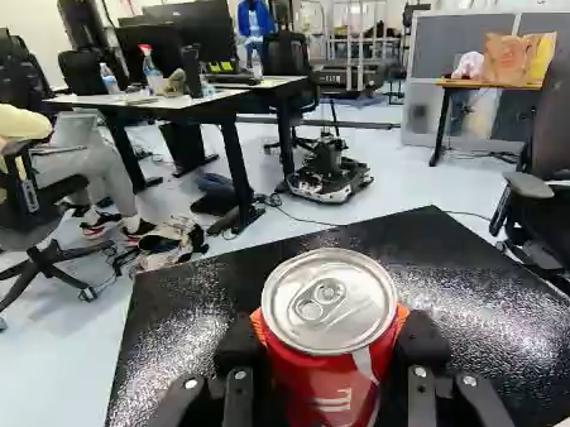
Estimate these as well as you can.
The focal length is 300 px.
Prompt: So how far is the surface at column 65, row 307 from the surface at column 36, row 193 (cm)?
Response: 58.0cm

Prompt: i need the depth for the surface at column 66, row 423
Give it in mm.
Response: 1053mm

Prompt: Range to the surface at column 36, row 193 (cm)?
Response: 140.8cm

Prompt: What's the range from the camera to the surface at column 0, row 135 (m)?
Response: 1.272m

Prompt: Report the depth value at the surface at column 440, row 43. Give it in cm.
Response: 279.2cm

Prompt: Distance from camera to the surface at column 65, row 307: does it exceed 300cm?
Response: no

